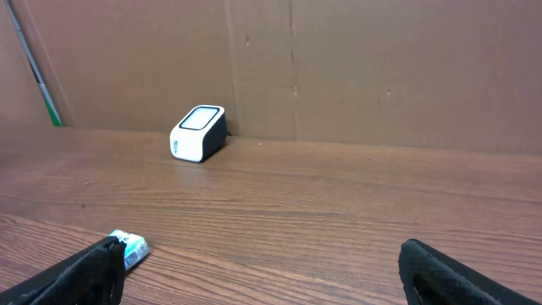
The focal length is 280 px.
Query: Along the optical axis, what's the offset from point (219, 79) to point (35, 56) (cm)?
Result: 24.2 cm.
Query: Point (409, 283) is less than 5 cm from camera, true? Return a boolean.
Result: False
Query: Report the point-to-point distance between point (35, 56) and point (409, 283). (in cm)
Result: 120.4 cm.
